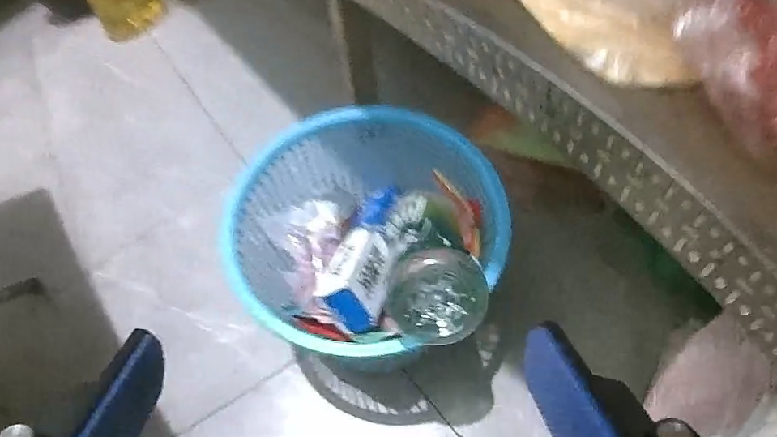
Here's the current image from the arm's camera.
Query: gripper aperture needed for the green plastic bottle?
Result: roughly 7.3 centimetres
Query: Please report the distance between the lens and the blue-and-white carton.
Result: roughly 41.4 centimetres
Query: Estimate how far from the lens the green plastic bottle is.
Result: roughly 33.3 centimetres
